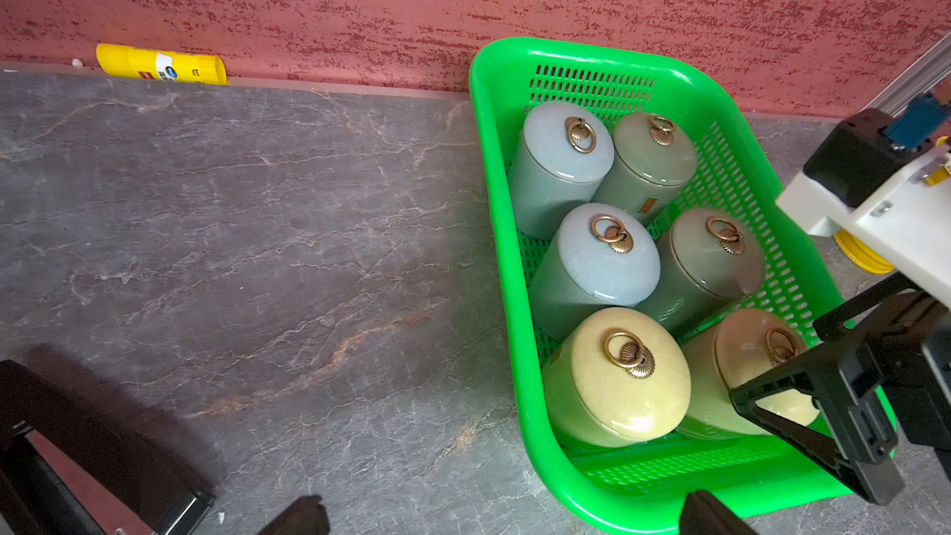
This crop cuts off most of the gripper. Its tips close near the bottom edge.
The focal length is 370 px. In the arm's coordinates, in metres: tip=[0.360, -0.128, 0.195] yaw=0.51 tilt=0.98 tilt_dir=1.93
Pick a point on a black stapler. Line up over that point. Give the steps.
Black stapler: pixel (81, 489)
Going straight down, the gripper lands at: (444, 512)
Gap right in the image ≈ -0.201 m
Gap up in the image ≈ 0.010 m
Image right, in the arm's axes = (cos(yaw), sin(yaw)) = (cos(0.51), sin(0.51)) = (0.873, 0.488)
Image up, in the arm's axes = (-sin(yaw), cos(yaw)) = (-0.488, 0.873)
Move = gap right × image right + gap up × image up = -0.201 × (0.873, 0.488) + 0.010 × (-0.488, 0.873) = (-0.180, -0.089) m
Target = tip + move = (0.360, -0.128) + (-0.180, -0.089) = (0.180, -0.217) m
Length of the move = √((-0.180)² + (-0.089)²) = 0.201 m
Lined up already (within 0.02 m)? 0.201 ≥ 0.02, so no
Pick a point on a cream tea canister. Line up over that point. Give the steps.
Cream tea canister: pixel (739, 351)
Going straight down, the gripper lands at: (444, 512)
Gap right in the image ≈ 0.182 m
Gap up in the image ≈ 0.090 m
Image right, in the arm's axes = (cos(yaw), sin(yaw)) = (cos(0.51), sin(0.51)) = (0.873, 0.488)
Image up, in the arm's axes = (-sin(yaw), cos(yaw)) = (-0.488, 0.873)
Move = gap right × image right + gap up × image up = 0.182 × (0.873, 0.488) + 0.090 × (-0.488, 0.873) = (0.115, 0.167) m
Target = tip + move = (0.360, -0.128) + (0.115, 0.167) = (0.475, 0.039) m
Length of the move = √(0.115² + 0.167²) = 0.203 m
Lined up already (within 0.02 m)? 0.203 ≥ 0.02, so no
